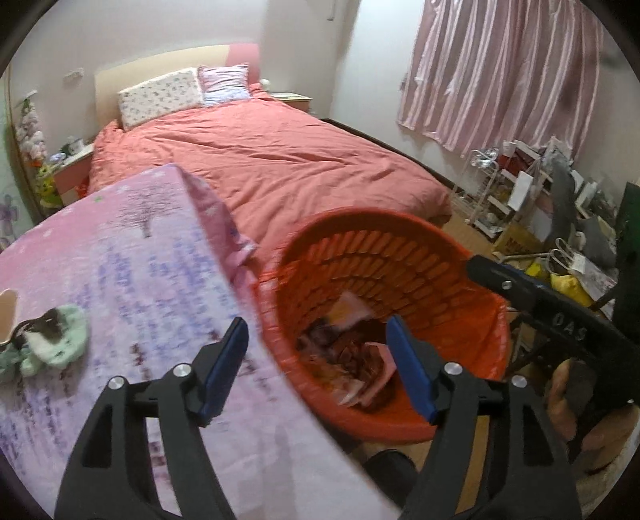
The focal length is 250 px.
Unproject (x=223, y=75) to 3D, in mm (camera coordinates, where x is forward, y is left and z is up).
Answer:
(1495, 791, 1545)

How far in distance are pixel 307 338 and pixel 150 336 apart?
285 mm

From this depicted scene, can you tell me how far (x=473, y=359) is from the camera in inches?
8.80

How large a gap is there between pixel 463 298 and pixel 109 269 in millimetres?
414

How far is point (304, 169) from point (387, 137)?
1.947 metres

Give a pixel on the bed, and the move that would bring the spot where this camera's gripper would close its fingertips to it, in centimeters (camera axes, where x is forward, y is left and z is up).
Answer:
[279, 168], offset (74.0, 14.5, 38.1)

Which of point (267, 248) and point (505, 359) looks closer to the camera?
point (505, 359)

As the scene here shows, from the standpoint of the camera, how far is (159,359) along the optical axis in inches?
5.50

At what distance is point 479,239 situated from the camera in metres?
1.567

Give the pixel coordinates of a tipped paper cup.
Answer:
(8,313)

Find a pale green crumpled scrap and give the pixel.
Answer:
[51,348]

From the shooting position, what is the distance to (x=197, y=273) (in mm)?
197

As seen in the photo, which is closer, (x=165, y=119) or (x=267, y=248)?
(x=267, y=248)

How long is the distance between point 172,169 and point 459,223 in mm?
1884

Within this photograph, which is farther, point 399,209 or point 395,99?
point 395,99

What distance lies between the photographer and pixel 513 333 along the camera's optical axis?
0.964 m

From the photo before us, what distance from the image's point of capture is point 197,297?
18.0 centimetres

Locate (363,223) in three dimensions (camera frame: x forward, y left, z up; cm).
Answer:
(31.2, -5.7, 4.9)

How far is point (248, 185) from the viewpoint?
76.5 cm

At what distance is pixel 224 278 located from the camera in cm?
19.9

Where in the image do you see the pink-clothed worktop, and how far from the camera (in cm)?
(119, 256), 19.3 cm
